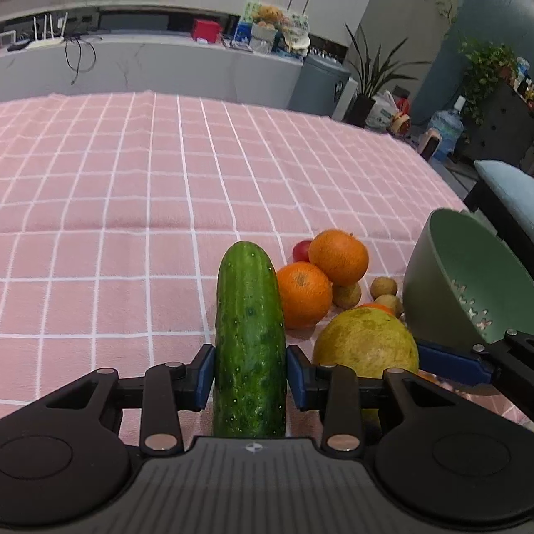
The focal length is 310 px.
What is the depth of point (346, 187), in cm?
39.9
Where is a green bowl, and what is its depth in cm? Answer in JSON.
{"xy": [468, 290], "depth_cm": 31.6}
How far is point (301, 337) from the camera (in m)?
0.23
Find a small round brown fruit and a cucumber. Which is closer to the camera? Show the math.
Small round brown fruit: at (382, 286), depth ≈ 26.6 cm
Cucumber: at (250, 346), depth ≈ 13.8 cm
Depths: 13.8 < 26.6
Closer to the camera: cucumber
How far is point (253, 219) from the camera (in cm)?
30.3
